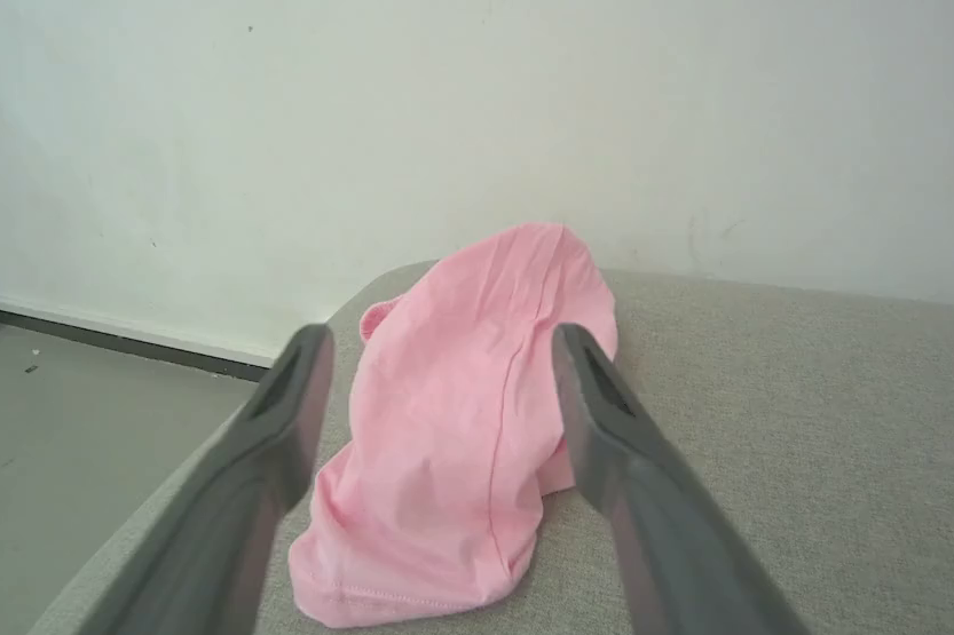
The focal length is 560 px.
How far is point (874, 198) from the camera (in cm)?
51.5
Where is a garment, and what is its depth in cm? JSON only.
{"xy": [412, 550], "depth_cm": 23.6}
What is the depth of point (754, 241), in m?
0.579
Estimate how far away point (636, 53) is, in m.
0.534
